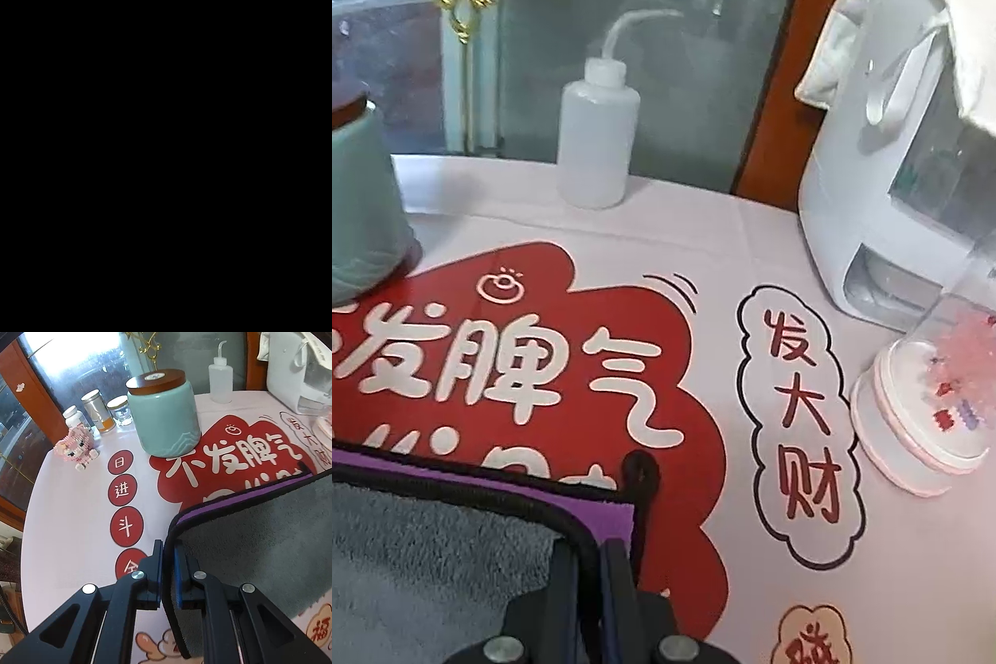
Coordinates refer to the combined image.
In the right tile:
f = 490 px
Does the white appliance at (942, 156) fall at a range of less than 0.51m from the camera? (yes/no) Yes
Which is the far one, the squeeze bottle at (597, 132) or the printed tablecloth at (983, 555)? The squeeze bottle
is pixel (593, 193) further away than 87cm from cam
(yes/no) No
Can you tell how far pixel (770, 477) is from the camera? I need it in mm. 268mm
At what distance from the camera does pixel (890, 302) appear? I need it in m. 0.384m
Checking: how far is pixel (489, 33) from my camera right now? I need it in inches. 15.8in
